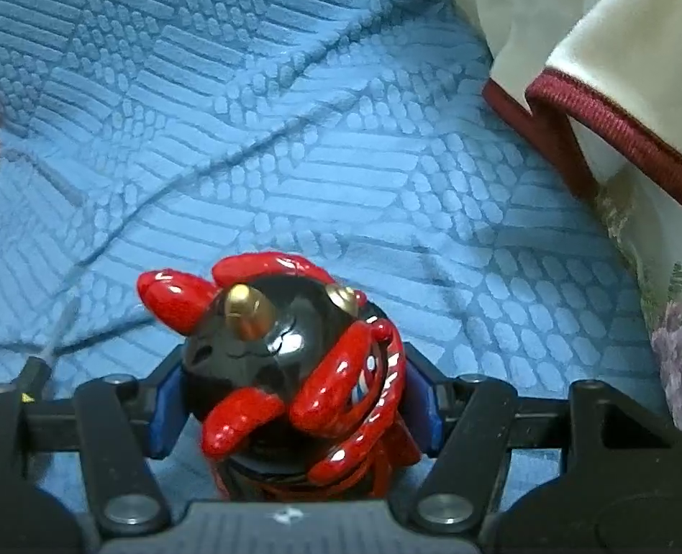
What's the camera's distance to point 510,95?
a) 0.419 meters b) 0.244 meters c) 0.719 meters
b)
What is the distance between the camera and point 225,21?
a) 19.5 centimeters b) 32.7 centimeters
b)
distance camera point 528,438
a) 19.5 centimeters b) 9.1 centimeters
b)
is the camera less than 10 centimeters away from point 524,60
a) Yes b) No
b)
